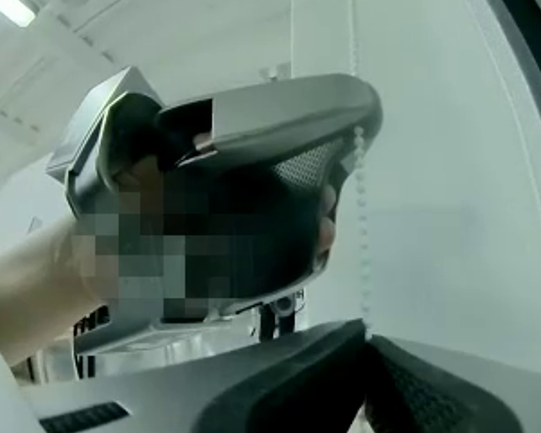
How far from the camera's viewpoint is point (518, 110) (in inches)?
6.44

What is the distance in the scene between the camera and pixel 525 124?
15.9 centimetres

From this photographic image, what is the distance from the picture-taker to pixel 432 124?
0.204 meters

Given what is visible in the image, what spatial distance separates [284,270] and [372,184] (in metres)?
0.121

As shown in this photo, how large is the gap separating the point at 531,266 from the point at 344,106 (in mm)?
195

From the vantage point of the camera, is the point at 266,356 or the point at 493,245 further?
the point at 493,245

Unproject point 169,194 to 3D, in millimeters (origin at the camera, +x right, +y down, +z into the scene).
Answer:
(-49, -10, 139)

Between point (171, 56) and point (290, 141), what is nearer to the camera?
point (290, 141)

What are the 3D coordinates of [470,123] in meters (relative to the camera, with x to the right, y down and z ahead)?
(0.170, -0.084, 0.186)

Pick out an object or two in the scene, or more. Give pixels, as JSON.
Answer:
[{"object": "chain", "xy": [363, 265]}]

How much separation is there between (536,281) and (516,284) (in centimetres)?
1.8

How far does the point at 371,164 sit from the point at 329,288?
115 mm

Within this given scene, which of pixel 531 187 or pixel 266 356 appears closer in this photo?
pixel 266 356

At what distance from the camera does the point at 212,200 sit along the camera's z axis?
145 mm

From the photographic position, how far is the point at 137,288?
0.123 meters

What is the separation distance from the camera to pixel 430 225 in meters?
0.194

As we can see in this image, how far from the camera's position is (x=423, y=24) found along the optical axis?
221 mm

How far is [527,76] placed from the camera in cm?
15.8
